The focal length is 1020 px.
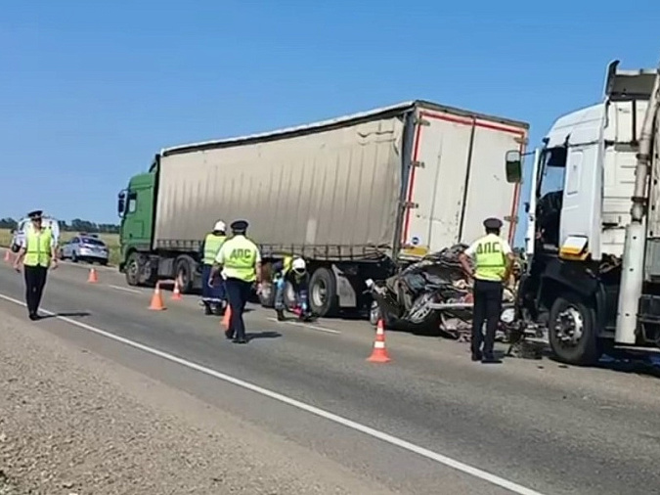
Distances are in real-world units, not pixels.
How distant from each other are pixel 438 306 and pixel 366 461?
9.87 metres

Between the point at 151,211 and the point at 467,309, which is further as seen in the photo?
the point at 151,211

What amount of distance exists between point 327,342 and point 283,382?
449cm

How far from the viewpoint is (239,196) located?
25230 mm

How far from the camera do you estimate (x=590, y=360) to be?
42.0 ft

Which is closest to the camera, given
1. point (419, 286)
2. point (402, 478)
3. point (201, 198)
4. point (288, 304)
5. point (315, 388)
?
point (402, 478)

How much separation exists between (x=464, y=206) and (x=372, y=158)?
2030 millimetres

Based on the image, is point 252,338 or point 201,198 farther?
point 201,198

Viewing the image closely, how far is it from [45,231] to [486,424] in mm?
10819

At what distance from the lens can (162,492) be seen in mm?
6259

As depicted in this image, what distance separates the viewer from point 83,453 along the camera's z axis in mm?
7272

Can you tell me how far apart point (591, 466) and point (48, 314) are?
1375 cm

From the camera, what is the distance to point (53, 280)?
31.6 m

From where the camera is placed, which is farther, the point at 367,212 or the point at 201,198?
the point at 201,198

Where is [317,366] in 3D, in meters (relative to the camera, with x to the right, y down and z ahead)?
(-0.15, 1.42, 12.26)

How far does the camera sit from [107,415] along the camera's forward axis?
28.7ft

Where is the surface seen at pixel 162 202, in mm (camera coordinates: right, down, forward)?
(-4768, -1270, 29410)

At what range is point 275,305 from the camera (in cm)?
2253

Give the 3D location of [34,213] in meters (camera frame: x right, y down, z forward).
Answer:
(-4.96, -0.57, 17.41)

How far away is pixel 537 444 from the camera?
302 inches

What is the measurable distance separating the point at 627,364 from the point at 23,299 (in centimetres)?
1390

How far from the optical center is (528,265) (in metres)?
14.0

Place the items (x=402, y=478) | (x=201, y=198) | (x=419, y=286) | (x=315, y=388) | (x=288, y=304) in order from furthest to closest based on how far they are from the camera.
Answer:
(x=201, y=198)
(x=288, y=304)
(x=419, y=286)
(x=315, y=388)
(x=402, y=478)
